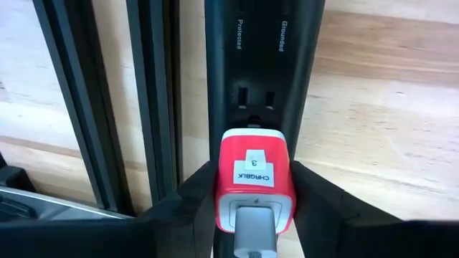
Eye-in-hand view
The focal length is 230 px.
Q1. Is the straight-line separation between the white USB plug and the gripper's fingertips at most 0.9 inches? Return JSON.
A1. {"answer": false}

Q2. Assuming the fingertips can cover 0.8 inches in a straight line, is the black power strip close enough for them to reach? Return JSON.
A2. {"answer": false}

